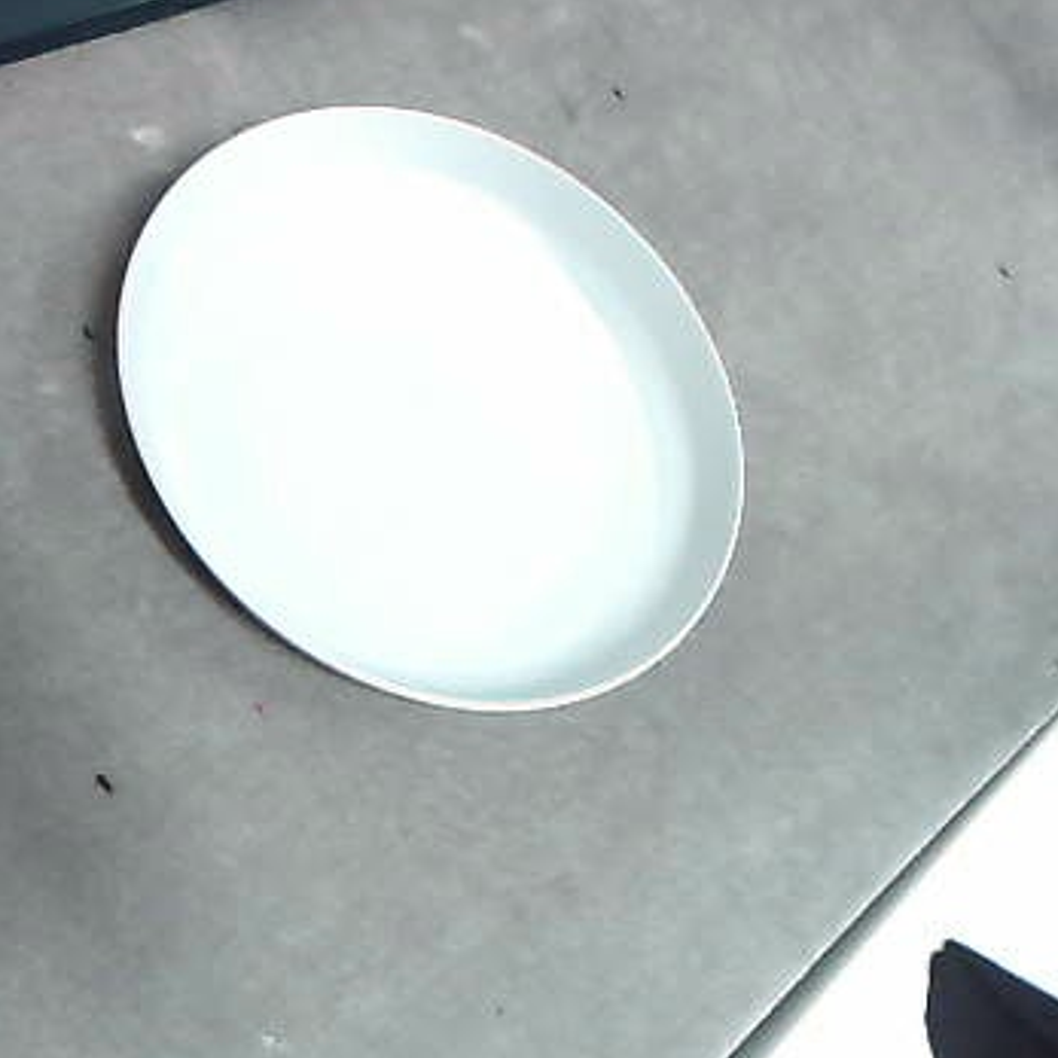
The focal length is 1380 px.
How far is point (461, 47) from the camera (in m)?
0.458
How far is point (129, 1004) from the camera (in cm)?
31.6
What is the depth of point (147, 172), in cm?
39.4
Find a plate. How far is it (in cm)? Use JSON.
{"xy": [428, 394], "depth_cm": 40.2}
